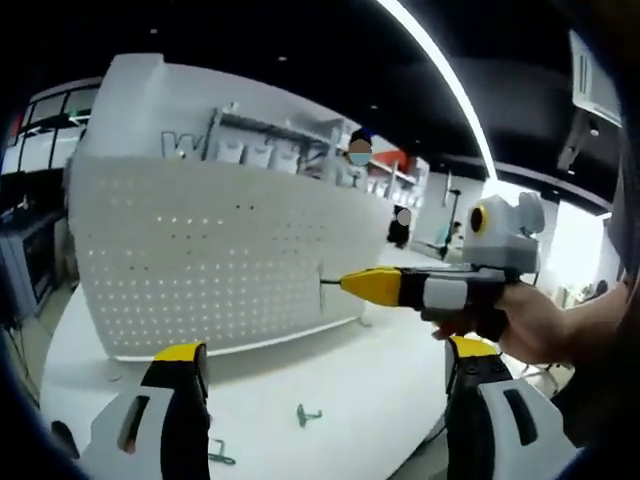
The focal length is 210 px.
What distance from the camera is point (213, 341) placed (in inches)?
14.06

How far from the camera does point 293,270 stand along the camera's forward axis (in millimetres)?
430

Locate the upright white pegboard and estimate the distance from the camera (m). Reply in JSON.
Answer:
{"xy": [200, 260], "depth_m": 0.305}

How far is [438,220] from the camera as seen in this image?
4.82 m

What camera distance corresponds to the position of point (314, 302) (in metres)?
0.50

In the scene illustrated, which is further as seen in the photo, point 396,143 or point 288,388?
point 396,143

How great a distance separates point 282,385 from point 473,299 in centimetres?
36.7

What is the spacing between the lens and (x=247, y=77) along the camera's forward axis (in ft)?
6.83

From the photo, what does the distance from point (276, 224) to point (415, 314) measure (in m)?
0.63

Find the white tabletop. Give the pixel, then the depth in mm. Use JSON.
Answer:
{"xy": [330, 370], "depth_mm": 406}

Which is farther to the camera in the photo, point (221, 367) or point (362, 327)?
point (362, 327)

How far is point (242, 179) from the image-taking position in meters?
0.31

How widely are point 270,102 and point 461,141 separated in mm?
3585

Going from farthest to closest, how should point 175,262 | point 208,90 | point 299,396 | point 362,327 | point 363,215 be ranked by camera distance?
point 208,90 > point 362,327 > point 363,215 > point 299,396 > point 175,262

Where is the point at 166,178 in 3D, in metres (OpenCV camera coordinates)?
(-0.226, -0.095, 0.234)

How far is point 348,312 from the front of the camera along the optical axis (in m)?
0.60

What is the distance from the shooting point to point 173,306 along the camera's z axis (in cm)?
29.0

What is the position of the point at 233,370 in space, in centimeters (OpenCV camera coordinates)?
(-17.8, 25.0, 34.2)

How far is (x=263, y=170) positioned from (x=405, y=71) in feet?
9.22
